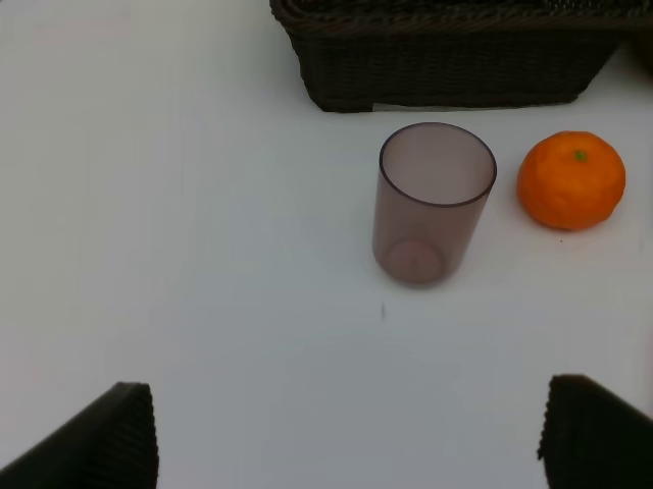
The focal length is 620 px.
Which would a vertical shutter slit moving right-to-left across the frame expose first, the cup or the orange at (572, 175)?
[A] the orange [B] the cup
A
If a scanner moves across this frame right to left, which of the orange at (572, 175) or the cup gets scanned earlier?
[A] the orange [B] the cup
A
